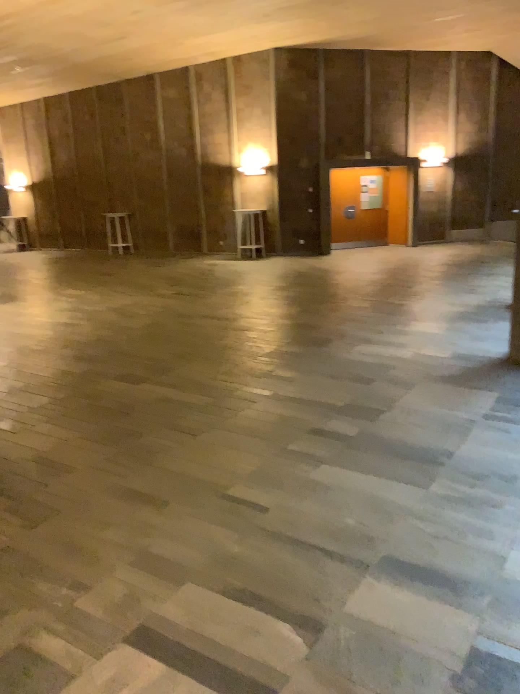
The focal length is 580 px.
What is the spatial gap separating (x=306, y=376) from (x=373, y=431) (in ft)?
3.87

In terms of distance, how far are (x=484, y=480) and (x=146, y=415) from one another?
2.29m

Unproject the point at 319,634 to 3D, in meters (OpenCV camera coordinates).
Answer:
(0.21, 1.03, 2.01)

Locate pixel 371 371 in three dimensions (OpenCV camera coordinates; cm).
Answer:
(95, 27, 485)

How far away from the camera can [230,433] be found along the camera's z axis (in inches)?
148

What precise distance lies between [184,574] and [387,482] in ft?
3.96

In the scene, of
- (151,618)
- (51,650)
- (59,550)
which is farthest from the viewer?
(59,550)

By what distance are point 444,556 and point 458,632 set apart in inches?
17.6

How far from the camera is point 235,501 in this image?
2.92 meters

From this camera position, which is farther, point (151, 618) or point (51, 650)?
point (151, 618)

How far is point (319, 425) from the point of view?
12.5ft

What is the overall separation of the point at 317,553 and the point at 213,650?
0.67 m

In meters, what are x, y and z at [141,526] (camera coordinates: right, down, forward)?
(-0.56, 0.88, 2.73)

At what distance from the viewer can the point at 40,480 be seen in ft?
10.6

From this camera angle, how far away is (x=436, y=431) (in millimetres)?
3658

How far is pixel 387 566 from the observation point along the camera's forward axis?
2.36 meters

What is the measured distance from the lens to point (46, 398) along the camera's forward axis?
178 inches

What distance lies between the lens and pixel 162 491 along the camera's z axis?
3.05m

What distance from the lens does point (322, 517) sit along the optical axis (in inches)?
108

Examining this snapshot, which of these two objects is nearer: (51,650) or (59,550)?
(51,650)

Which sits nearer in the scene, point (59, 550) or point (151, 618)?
point (151, 618)

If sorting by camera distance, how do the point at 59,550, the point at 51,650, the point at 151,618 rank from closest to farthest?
1. the point at 51,650
2. the point at 151,618
3. the point at 59,550

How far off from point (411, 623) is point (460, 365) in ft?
10.5
